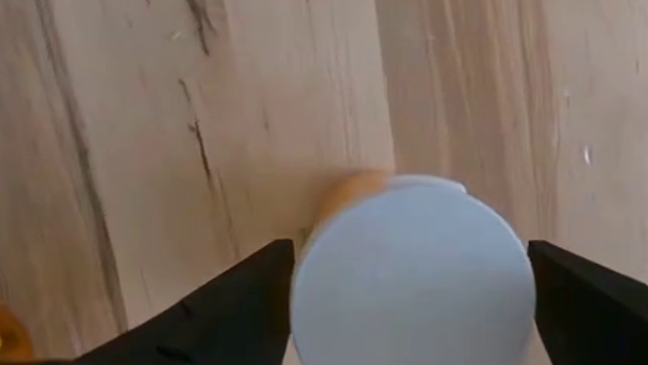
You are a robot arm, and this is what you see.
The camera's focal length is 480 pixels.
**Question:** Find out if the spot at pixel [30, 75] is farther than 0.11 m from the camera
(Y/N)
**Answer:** Y

